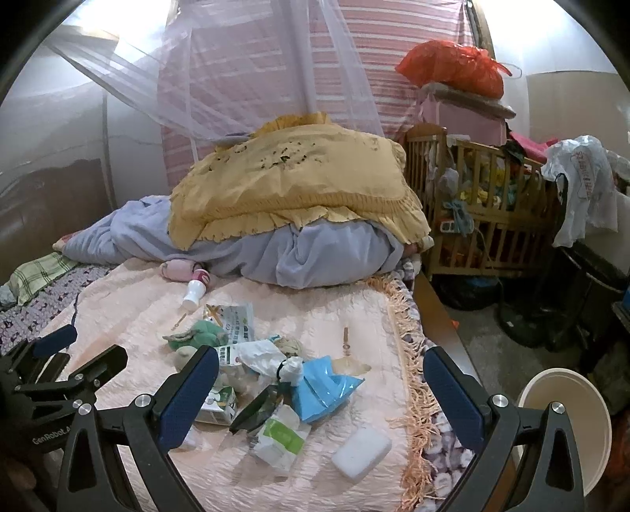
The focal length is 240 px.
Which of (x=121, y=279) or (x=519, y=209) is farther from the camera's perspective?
(x=519, y=209)

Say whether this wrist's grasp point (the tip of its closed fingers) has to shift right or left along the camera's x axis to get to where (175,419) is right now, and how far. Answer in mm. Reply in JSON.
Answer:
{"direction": "left", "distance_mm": 52}

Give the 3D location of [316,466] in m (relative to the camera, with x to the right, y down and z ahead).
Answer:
(-0.001, 0.205, 0.210)

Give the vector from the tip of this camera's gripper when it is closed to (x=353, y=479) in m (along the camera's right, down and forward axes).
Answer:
(0.036, 0.167, 0.055)

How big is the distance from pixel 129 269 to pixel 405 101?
1.780m

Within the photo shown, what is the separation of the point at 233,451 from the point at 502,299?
136.9cm

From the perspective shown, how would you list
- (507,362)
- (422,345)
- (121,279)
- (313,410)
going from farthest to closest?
(507,362)
(121,279)
(422,345)
(313,410)

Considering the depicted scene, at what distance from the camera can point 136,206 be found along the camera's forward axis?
101.3 cm

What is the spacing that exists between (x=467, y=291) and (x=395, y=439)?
3.465ft

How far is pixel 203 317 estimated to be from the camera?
1.456 ft

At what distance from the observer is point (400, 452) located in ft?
0.697

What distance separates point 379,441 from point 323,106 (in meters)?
0.828

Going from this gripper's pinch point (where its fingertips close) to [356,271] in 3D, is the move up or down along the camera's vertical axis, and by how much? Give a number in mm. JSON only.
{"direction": "up", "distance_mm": 51}

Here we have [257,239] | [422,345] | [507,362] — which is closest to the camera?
[422,345]

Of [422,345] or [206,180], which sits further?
[206,180]

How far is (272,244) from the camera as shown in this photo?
1.734 ft

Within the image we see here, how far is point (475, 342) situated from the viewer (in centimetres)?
91.5

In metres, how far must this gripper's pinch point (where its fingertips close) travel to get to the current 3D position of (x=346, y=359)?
0.255

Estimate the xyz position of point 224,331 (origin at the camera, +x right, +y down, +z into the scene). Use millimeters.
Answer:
(-167, 94, 408)

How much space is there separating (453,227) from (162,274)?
109.9 cm

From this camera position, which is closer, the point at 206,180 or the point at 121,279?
the point at 206,180

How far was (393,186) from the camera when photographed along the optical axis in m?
0.489

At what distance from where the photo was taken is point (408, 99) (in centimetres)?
119.4

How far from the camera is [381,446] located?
0.190 meters

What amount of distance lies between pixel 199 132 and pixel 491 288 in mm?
1412

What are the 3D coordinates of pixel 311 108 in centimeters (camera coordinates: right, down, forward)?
(-1.6, -47.4, 55.6)

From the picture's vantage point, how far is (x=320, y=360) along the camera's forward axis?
13.38 inches
